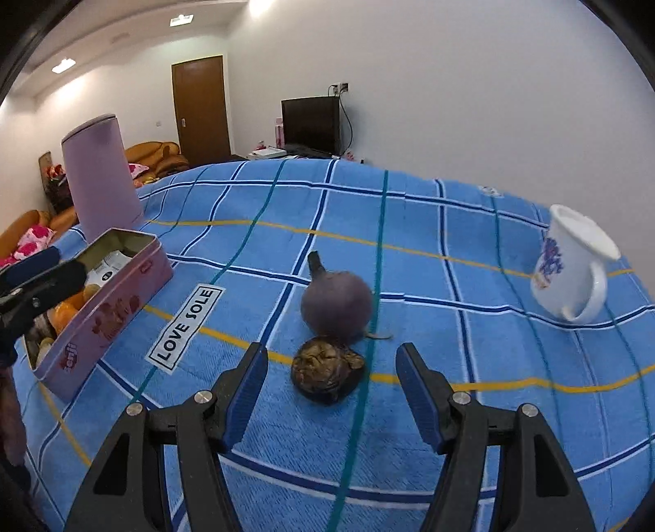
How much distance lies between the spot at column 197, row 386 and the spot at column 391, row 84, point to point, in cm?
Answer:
163.0 cm
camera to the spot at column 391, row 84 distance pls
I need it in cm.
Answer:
111.1 cm
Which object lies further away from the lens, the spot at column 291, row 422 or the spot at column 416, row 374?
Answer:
the spot at column 291, row 422
